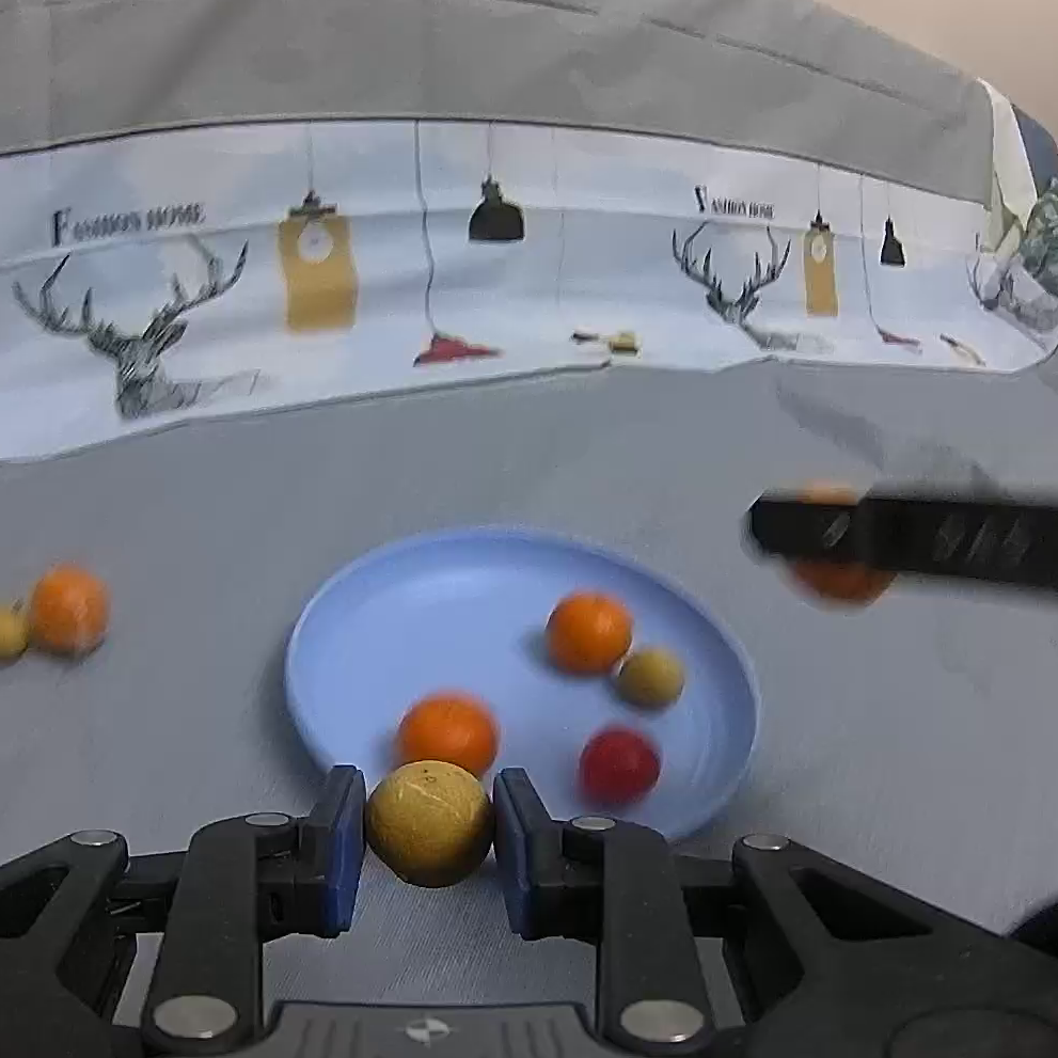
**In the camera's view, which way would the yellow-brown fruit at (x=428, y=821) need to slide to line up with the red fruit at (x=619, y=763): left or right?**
right

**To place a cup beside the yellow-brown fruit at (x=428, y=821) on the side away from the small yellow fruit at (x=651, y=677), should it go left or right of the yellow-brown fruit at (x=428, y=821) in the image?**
left

